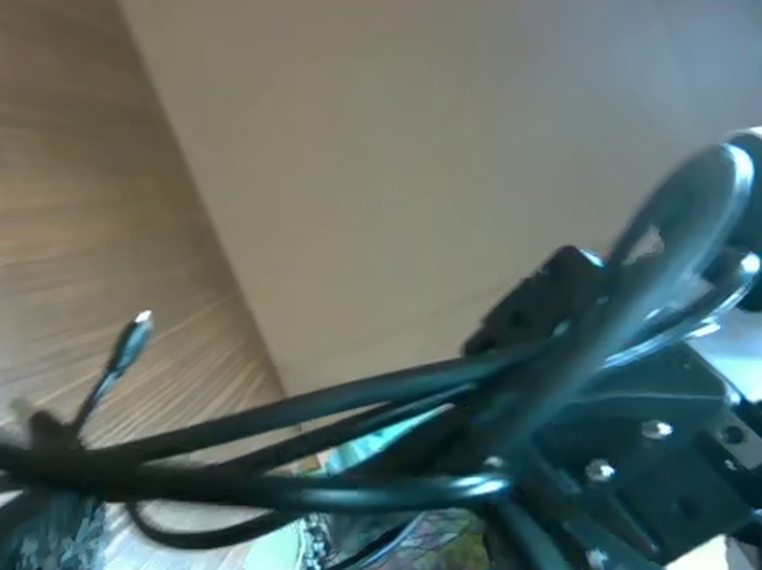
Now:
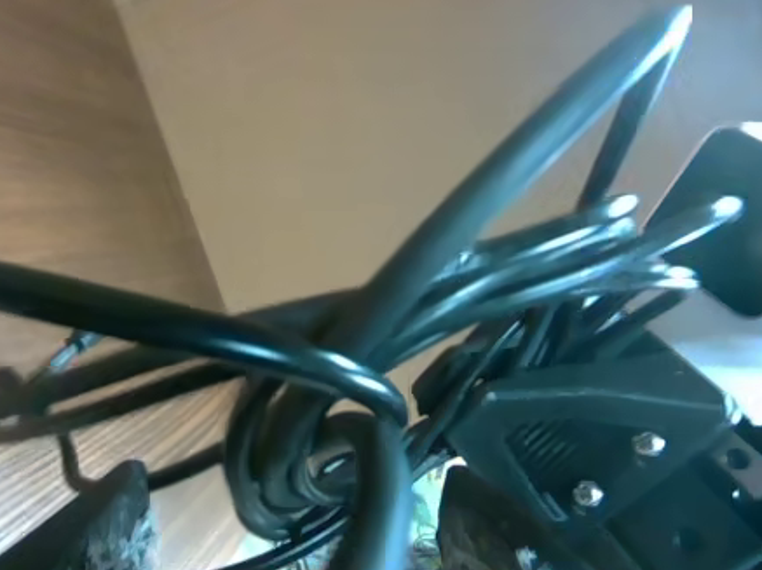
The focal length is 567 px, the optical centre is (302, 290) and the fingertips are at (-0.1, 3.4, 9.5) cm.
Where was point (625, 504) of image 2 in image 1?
[632, 478]
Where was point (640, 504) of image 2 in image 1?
[646, 477]
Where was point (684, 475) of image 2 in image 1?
[685, 450]
